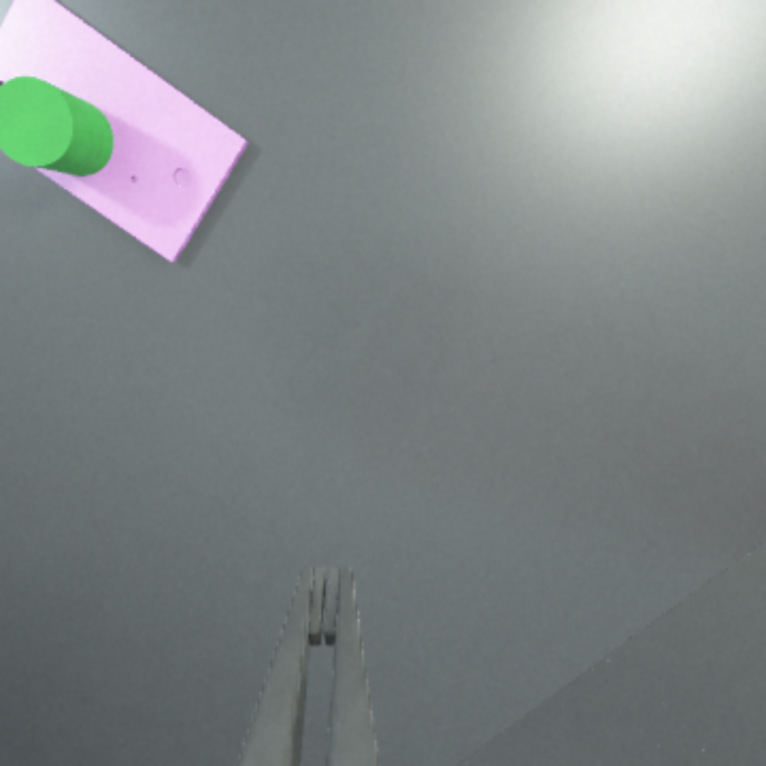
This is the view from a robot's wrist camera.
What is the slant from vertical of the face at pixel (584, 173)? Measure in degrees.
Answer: 90
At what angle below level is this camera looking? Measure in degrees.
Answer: 76
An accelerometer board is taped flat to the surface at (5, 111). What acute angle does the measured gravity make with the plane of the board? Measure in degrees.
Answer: 90
